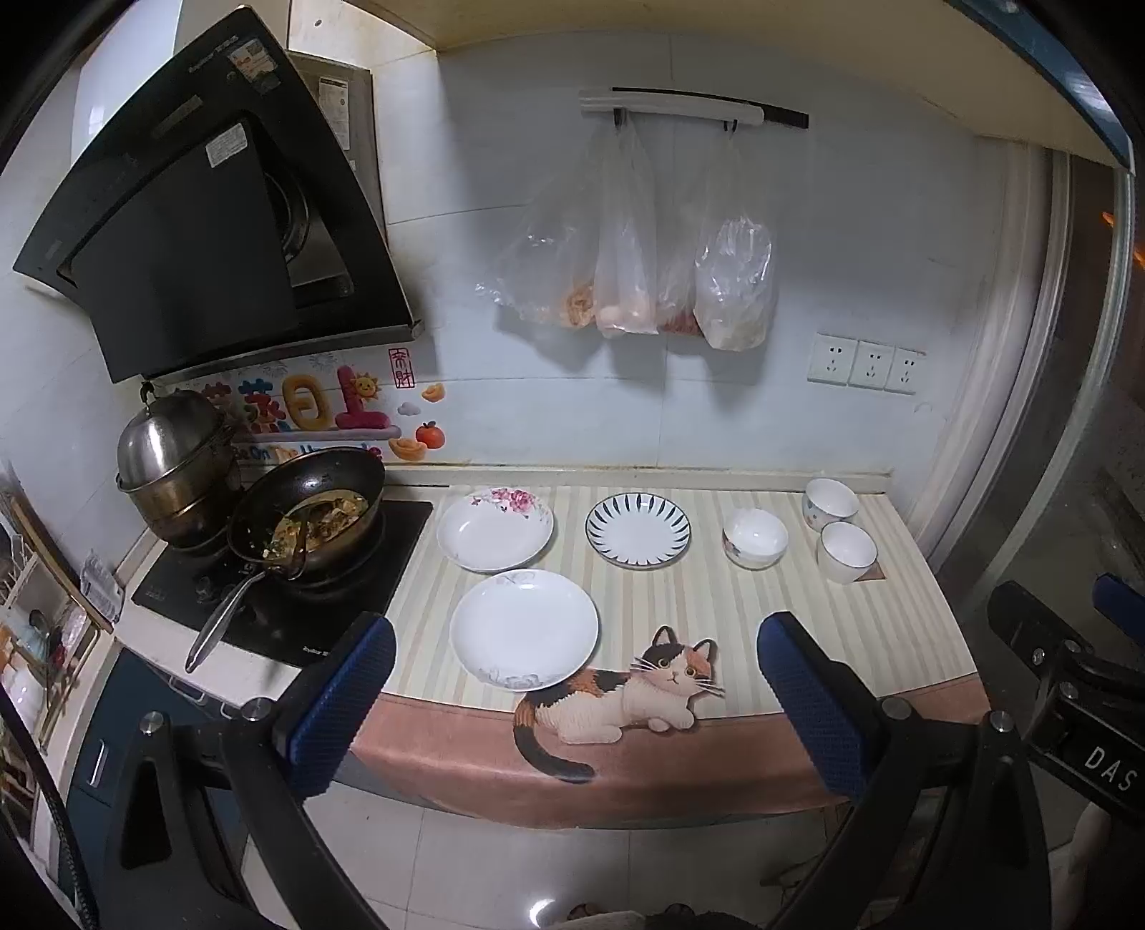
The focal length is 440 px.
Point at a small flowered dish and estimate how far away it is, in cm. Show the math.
Pixel: (491, 531)
Opposite edges: (439, 544), (552, 514)
Apparent span = √((552 - 439)² + (544 - 514)²) = 117 px
Actual span ≈ 20.6 cm
Depth = focal length × actual span / apparent span = 440 × 20.6 / 117 = 77.5 cm
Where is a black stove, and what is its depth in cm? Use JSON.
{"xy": [292, 624], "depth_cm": 57.5}
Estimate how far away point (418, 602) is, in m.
0.63
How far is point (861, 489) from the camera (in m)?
0.80
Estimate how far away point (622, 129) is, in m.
0.43
